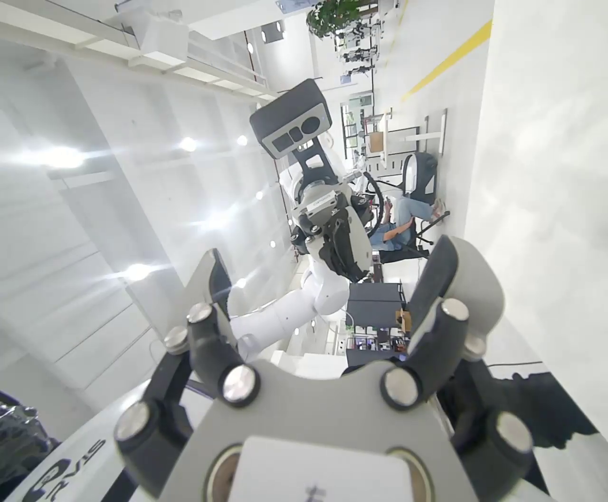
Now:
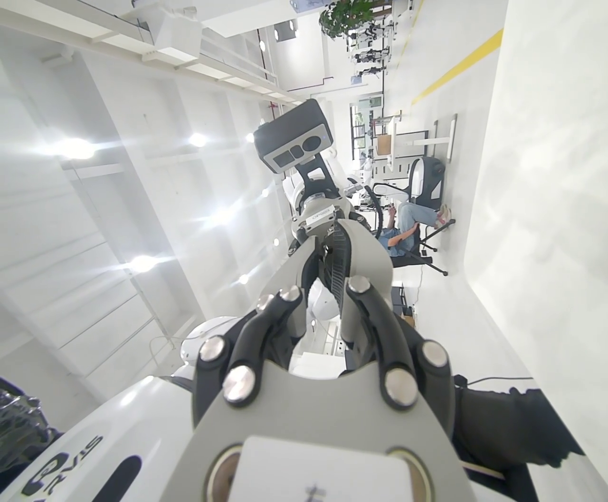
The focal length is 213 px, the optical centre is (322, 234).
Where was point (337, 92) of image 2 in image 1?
[327, 92]
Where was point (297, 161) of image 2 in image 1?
[296, 145]
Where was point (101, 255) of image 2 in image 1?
[94, 264]
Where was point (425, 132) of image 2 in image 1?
[416, 128]
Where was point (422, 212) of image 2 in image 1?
[417, 206]
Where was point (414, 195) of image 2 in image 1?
[408, 190]
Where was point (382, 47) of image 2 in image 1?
[369, 46]
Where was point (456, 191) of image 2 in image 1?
[449, 184]
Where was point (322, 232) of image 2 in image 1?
[324, 217]
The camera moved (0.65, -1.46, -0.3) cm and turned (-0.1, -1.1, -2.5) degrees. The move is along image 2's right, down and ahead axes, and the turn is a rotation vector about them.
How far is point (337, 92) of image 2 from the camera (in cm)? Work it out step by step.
Match in image 1: (327, 92)
Lens distortion: small
Without the rotation = (327, 92) rotated by (0.1, 1.1, 2.5) degrees = (337, 92)
Disparity in x = 337 − 337 = 0 px, too small to triangulate
Depth ≈ 646.3 cm
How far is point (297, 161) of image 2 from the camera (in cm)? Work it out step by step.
Match in image 1: (296, 145)
Lens distortion: small
Without the rotation = (296, 145) rotated by (0.1, 1.1, 2.5) degrees = (304, 144)
Disparity in y = 144 − 161 = -17 px
Pixels from centre = 144 − 234 = -90 px
Depth = (focal length × move down − pixels from centre × move ahead) / disparity = (213 × (-1.46) − (-90) × (-0.3)) / (-17) = (-310.98 − 27) / (-17) = -337.98 / (-17) = 19.9 cm
